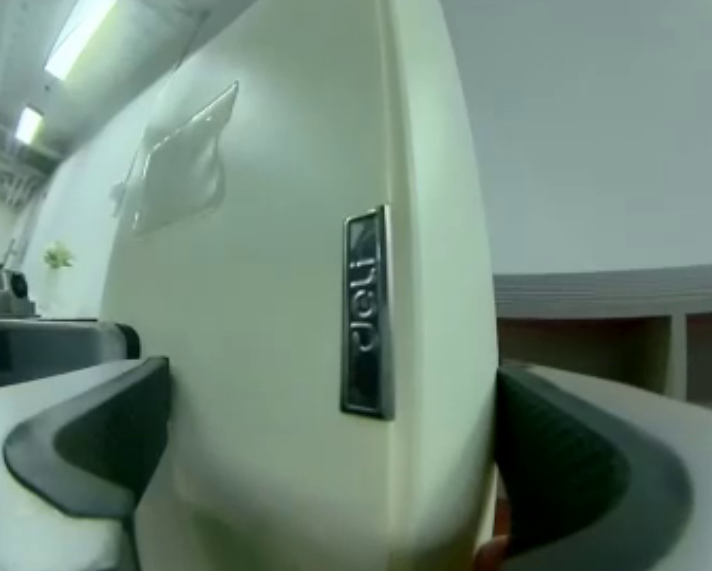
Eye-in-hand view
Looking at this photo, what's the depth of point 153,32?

Somewhere near 1.426 metres.

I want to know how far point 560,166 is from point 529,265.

Around 0.150 metres.

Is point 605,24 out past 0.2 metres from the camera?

Yep.

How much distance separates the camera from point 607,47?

I'd estimate 0.355 metres.

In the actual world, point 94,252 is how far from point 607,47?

About 1.772 metres, straight-line.

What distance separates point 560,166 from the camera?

It's roughly 0.393 metres from the lens.

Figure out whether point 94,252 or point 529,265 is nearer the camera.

Point 529,265, I think.

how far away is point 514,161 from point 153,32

Just about 2.378 metres.

